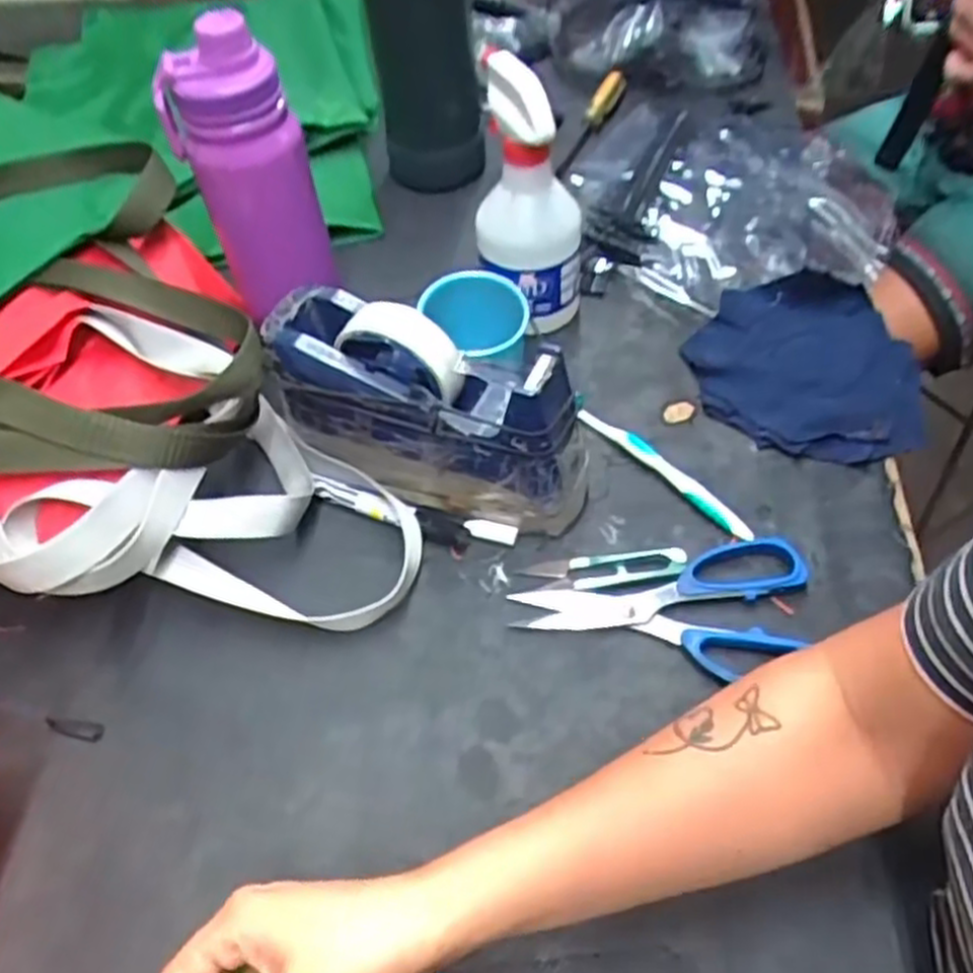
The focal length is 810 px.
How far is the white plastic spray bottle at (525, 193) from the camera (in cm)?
58.0
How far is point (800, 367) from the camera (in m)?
0.578
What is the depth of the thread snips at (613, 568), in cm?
49.7
